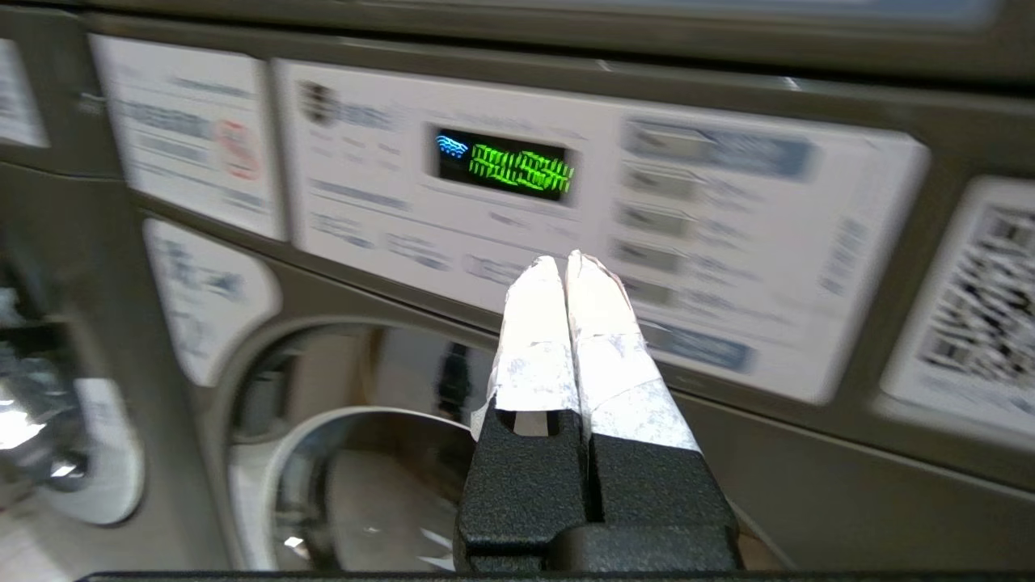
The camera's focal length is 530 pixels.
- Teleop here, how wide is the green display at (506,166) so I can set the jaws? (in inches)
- The real width of the green display at (506,166) is roughly 1.0 in.
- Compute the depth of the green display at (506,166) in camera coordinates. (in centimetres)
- From where the picture was taken, the green display at (506,166) is about 24.5 cm away.
